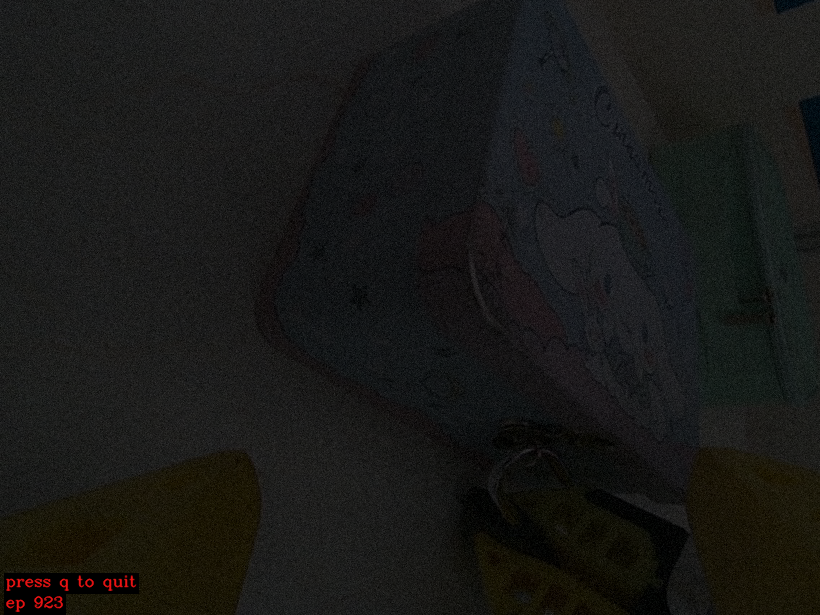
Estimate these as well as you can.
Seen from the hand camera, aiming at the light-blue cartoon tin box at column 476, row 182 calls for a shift up.
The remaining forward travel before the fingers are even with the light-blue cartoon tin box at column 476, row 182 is 5.5 centimetres.
